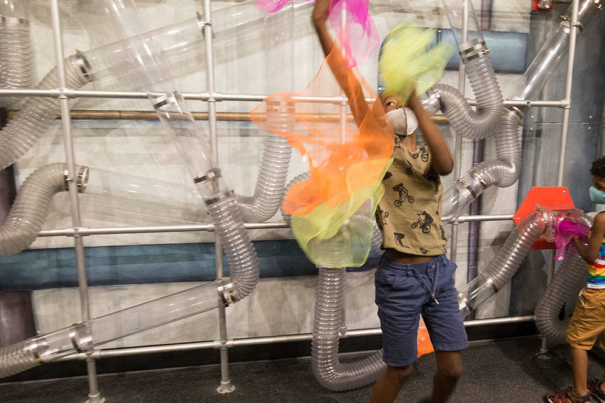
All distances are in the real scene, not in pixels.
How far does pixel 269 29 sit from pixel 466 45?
758mm

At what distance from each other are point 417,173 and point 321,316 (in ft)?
2.21

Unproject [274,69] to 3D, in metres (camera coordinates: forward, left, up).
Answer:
(1.46, 0.09, 0.43)

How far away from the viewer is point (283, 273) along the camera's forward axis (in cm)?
197

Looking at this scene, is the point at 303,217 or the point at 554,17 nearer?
the point at 303,217

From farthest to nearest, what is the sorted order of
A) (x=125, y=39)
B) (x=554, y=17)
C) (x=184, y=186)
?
(x=554, y=17), (x=184, y=186), (x=125, y=39)

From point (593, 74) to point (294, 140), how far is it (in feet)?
5.47

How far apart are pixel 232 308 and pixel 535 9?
1.88m

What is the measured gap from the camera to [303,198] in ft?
4.26

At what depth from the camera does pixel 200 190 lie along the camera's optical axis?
4.83ft

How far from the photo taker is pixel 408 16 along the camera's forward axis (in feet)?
6.29

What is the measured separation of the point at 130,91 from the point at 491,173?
1.45m

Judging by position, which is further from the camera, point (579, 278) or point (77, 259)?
point (579, 278)

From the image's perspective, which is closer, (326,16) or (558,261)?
(326,16)

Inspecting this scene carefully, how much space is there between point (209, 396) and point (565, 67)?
6.97ft

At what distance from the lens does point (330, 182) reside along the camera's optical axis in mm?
1231

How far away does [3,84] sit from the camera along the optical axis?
1408 millimetres

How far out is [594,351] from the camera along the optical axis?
2.12 meters

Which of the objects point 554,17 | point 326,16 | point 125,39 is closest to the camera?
point 326,16

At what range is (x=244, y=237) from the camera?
59.8 inches

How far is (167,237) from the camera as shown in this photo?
183 centimetres

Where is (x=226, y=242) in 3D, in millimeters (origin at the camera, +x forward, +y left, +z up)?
(1501, 263, -143)

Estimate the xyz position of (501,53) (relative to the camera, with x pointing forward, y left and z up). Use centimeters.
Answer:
(206, -88, 66)
